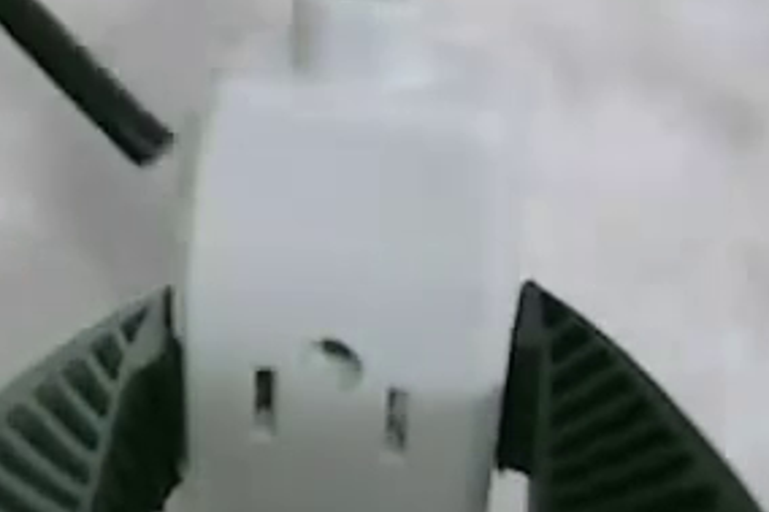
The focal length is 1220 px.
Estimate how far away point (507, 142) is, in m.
0.101
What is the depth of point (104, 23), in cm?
14.0
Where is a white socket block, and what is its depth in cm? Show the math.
Location: (350, 285)
Edges: (181, 274), (513, 297)
Span in pixels = sqrt((513 - 181)^2 + (297 - 274)^2) = 333 px
Real span ≈ 2.8 cm
Depth = focal length * real span / span in pixels = 1220 * 2.8 / 333 = 10.3 cm
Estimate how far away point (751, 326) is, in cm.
13.9
